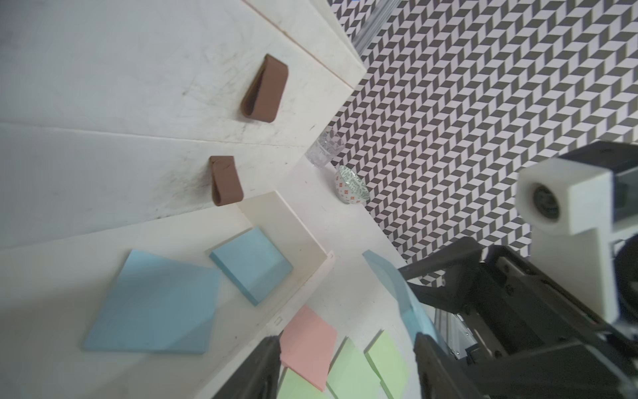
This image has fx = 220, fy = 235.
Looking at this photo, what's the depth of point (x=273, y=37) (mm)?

~121 millimetres

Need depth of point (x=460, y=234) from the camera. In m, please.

~0.691 metres

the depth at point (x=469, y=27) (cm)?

~59.1 centimetres

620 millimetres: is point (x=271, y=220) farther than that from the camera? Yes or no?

no

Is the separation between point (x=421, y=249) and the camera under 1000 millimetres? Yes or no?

yes

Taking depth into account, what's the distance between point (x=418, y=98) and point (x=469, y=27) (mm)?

~190 millimetres

